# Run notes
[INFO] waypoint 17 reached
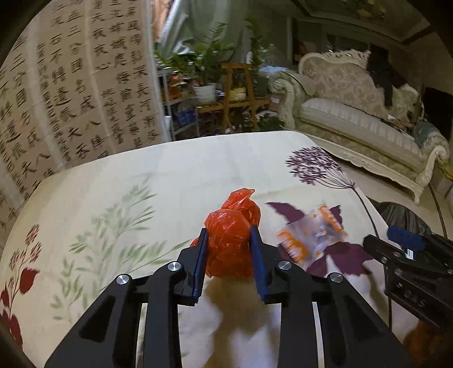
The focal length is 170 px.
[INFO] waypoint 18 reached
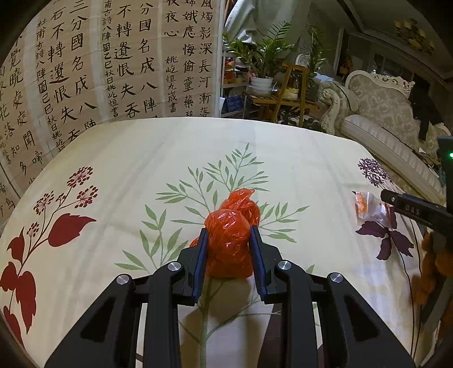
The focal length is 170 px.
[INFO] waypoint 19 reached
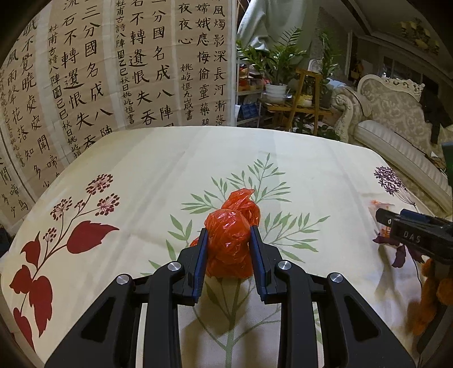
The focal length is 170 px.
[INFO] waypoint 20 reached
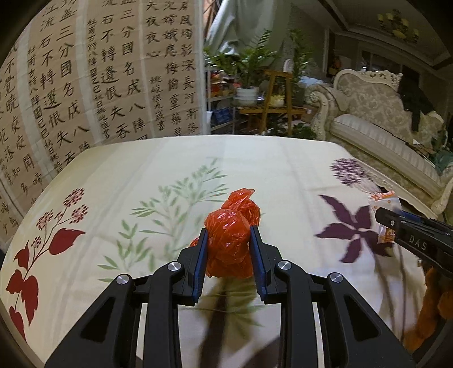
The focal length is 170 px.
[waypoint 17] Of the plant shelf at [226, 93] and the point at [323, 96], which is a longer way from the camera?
point at [323, 96]
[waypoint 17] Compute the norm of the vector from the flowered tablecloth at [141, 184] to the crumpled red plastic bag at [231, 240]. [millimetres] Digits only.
206
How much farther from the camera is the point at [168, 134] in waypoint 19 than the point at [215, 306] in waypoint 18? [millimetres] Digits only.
242
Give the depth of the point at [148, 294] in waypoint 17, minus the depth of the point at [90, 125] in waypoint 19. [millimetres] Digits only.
-473
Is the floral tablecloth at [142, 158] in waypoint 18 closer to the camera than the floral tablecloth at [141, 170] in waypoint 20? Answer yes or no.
yes
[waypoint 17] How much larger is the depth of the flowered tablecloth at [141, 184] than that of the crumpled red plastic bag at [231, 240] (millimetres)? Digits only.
146
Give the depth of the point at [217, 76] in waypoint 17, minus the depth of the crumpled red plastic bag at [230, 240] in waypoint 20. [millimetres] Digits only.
895
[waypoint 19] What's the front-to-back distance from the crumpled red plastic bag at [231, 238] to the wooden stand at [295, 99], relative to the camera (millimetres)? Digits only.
875
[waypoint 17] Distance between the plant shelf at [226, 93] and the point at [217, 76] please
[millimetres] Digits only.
167
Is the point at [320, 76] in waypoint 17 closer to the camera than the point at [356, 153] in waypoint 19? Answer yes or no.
no
